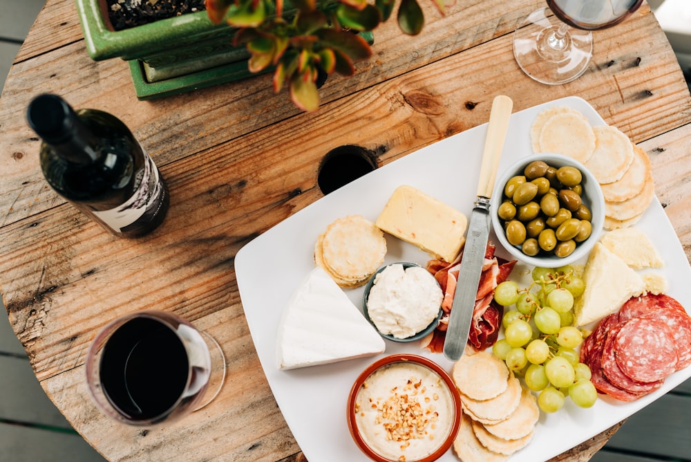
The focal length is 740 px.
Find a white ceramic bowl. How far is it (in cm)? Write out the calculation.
Location: (587, 197)
Edges: (493, 193), (602, 226)
Span in pixels = √((602 - 493)² + (226 - 193)²) = 114 px
Actual span ≈ 10.3 cm
Distance = focal length · actual span / span in pixels = 740 · 10.3 / 114 = 66.9 cm
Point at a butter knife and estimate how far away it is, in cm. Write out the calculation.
Location: (477, 232)
Edges: (452, 360), (504, 97)
Span in pixels = √((504 - 452)² + (360 - 97)²) = 268 px
Actual span ≈ 24.8 cm
Distance = focal length · actual span / span in pixels = 740 · 24.8 / 268 = 68.5 cm
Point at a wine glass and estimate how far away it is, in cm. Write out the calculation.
Location: (153, 368)
Edges: (86, 372), (224, 365)
Span in pixels = √((224 - 86)² + (372 - 365)²) = 138 px
Actual span ≈ 11.9 cm
Distance = focal length · actual span / span in pixels = 740 · 11.9 / 138 = 63.8 cm
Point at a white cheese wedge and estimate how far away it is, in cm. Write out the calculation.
Location: (323, 326)
Edges: (281, 320), (381, 337)
Span in pixels = √((381 - 281)² + (337 - 320)²) = 101 px
Actual span ≈ 9.2 cm
Distance = focal length · actual span / span in pixels = 740 · 9.2 / 101 = 67.4 cm
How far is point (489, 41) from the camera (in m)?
0.734
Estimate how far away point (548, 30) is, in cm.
73.9
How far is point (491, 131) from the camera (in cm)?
69.8
